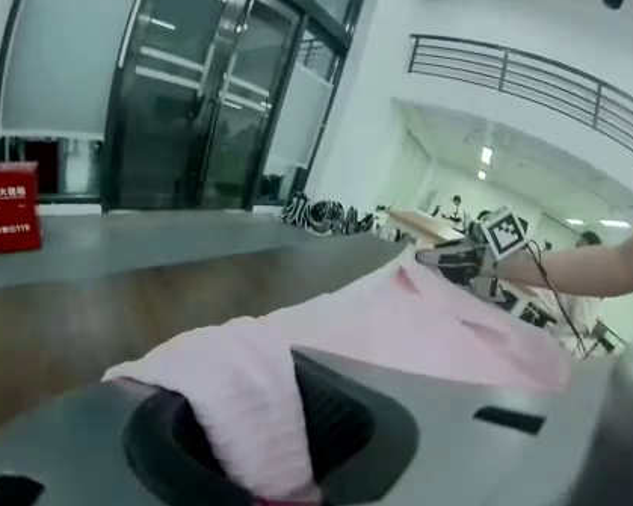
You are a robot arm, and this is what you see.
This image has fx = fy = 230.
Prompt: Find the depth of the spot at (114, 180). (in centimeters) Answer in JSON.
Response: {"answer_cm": 137}

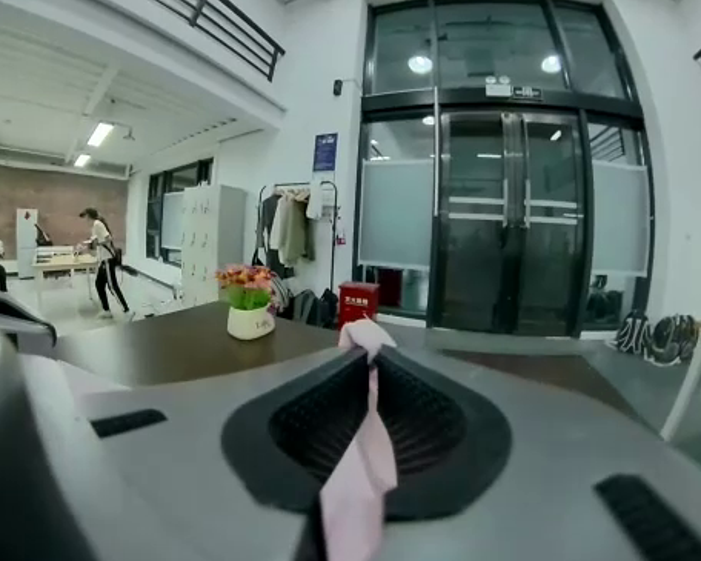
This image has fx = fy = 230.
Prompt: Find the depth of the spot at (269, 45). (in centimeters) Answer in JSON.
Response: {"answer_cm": 214}

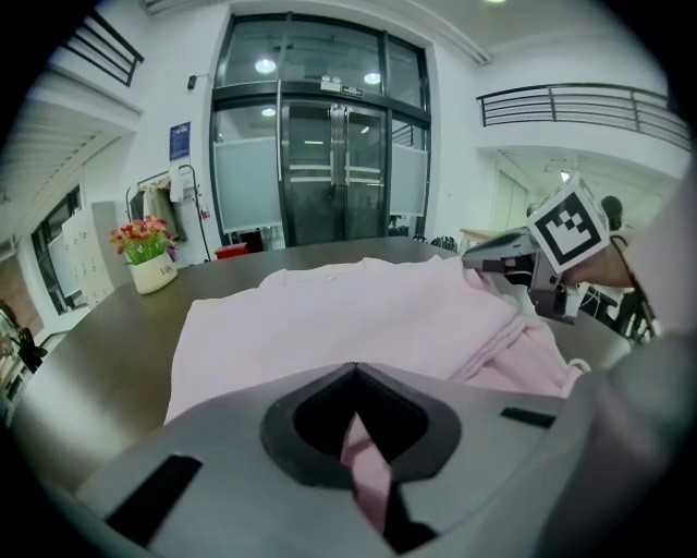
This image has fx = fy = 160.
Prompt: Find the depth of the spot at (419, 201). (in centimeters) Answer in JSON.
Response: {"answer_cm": 283}

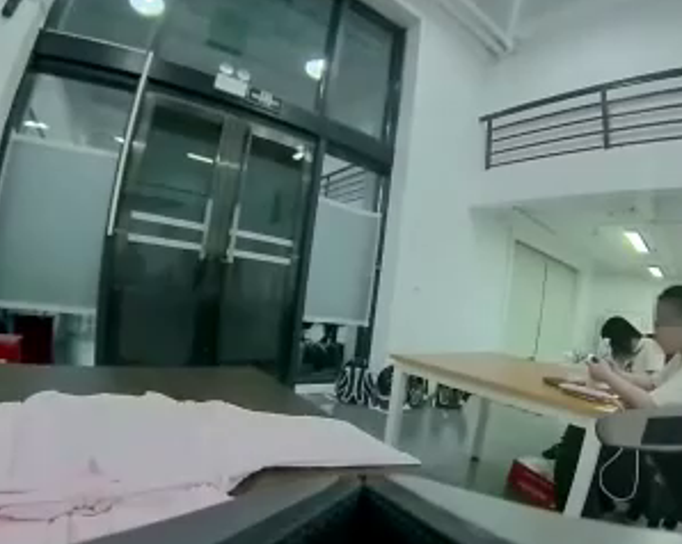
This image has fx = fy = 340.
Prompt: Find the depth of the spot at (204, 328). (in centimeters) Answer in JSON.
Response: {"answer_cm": 274}

